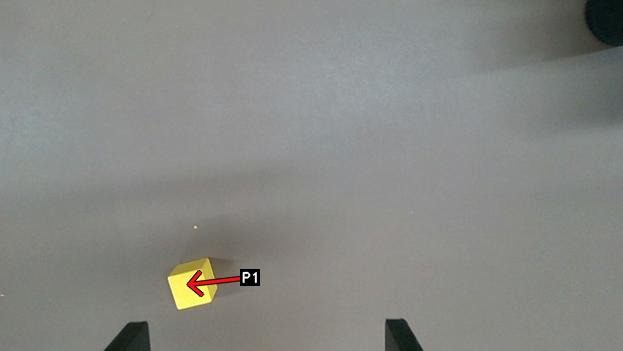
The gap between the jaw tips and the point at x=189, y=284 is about 39.5 cm.
